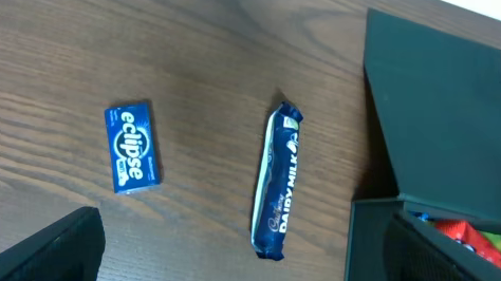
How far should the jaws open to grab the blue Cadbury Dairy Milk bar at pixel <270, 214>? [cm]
I'd say 3.5 cm.

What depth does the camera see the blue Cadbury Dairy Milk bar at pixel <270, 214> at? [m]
Around 0.314 m.

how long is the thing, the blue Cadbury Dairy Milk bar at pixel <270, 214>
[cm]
14.8 cm, roughly.

